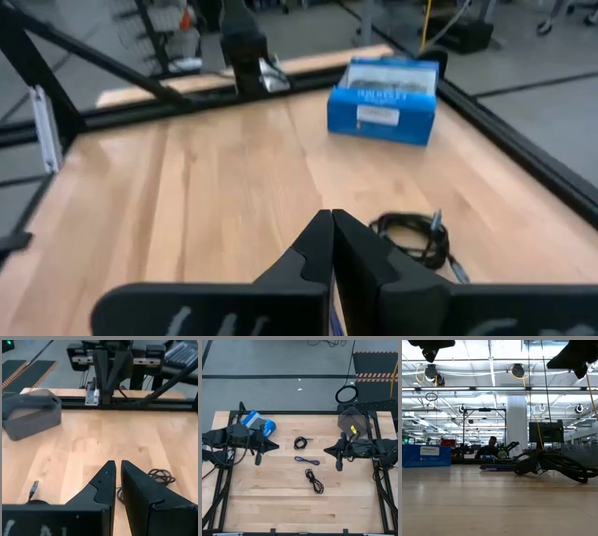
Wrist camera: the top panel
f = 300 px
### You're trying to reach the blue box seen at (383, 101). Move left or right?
right

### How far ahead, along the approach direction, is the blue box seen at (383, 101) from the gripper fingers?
14.9 inches

